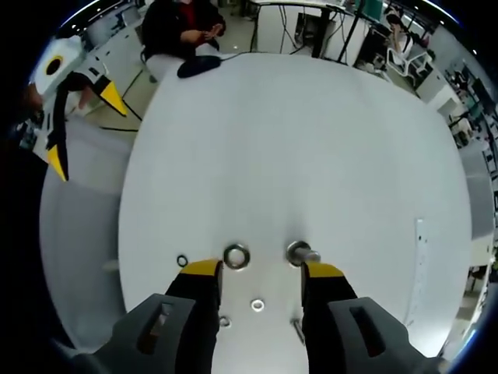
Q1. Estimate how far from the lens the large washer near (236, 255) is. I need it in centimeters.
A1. Maybe 20.8 cm.

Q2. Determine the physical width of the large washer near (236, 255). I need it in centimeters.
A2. 3.6 cm wide.

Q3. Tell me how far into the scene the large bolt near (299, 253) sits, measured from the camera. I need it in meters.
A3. Somewhere near 0.173 m.

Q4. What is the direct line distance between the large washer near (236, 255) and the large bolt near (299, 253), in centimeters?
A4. The distance is about 8.5 cm.

